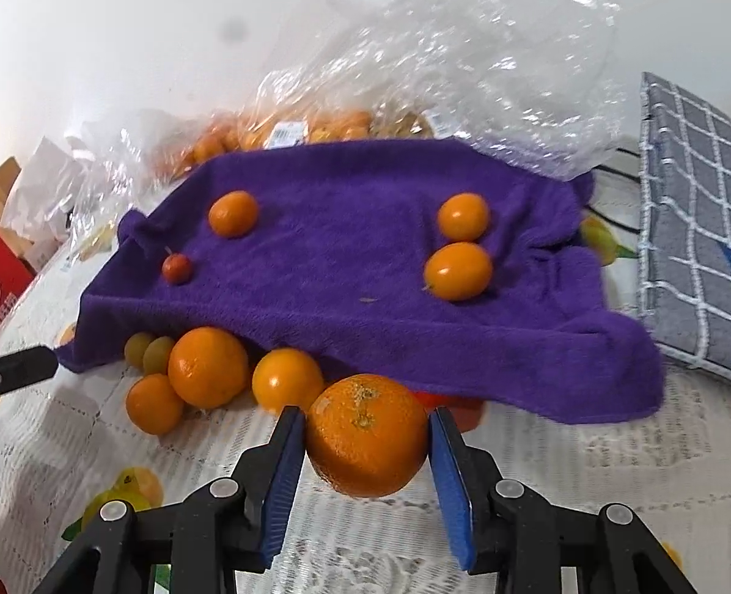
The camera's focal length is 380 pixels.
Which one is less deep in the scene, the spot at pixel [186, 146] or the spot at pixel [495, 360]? spot at pixel [495, 360]
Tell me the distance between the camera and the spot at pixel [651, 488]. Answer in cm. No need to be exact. 11
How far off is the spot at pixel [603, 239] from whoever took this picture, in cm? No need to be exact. 24
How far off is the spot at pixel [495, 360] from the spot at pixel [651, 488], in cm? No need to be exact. 10
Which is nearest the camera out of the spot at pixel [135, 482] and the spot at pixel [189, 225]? spot at pixel [135, 482]
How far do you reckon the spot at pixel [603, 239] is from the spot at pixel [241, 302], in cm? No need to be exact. 26
